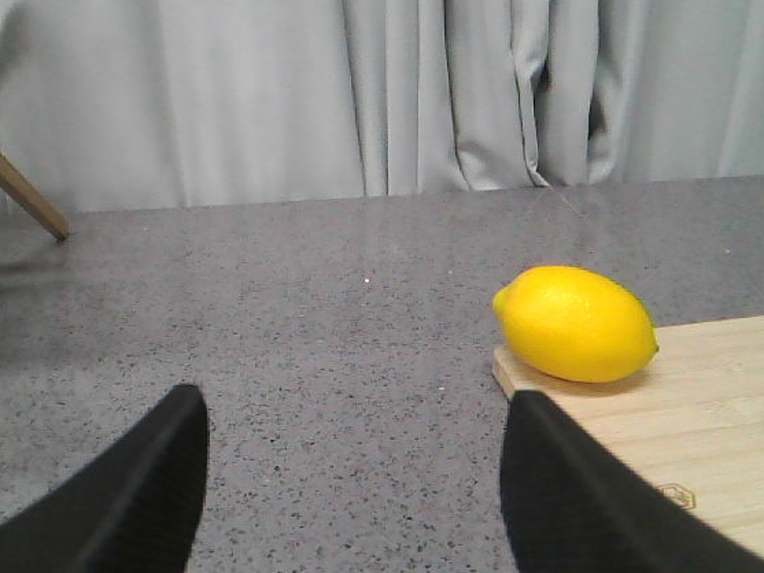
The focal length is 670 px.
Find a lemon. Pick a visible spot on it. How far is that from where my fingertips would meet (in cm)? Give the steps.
Where the fingertips would meet: at (357, 433), depth ≈ 11.6 cm
Lemon: at (574, 324), depth ≈ 36.6 cm
Ahead = object depth − fingertip depth = 36.6 − 11.6 = 25.0 cm
Right of the fingertips ≈ 11.6 cm
Down from the fingertips ≈ 1.2 cm
Straight-line distance = √(ahead² + right² + down²) = √(25.0² + 11.6² + 1.2²) = 27.6 cm
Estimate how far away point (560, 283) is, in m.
0.38
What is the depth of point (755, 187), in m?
0.74
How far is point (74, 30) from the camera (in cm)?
64.4
